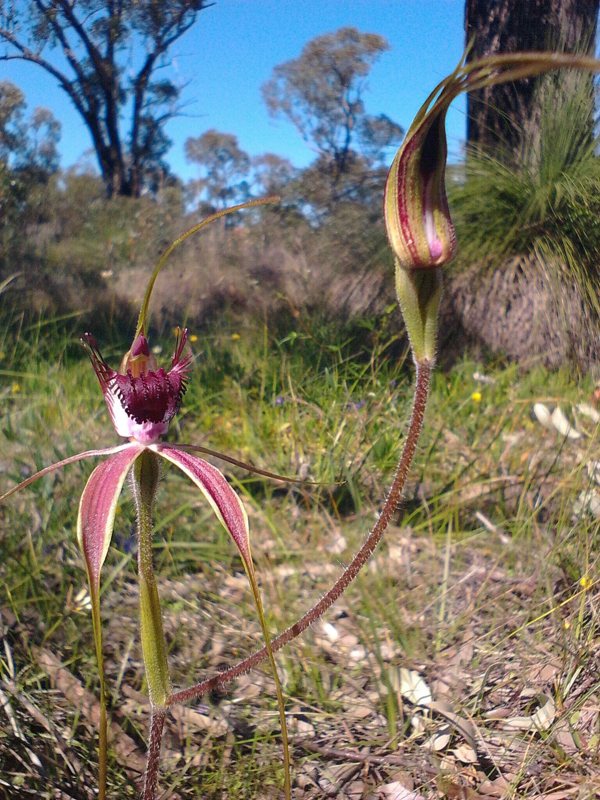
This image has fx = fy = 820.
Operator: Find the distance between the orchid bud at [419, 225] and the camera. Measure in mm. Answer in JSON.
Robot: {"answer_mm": 173}
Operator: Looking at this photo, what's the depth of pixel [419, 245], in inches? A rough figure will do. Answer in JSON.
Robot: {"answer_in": 7}
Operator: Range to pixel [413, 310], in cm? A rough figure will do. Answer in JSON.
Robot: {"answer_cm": 18}
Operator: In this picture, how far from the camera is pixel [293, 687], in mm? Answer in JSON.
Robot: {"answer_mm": 256}
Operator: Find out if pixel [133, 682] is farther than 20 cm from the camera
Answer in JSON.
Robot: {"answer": true}
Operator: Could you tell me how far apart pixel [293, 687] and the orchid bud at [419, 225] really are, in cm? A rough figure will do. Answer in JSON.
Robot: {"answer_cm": 15}
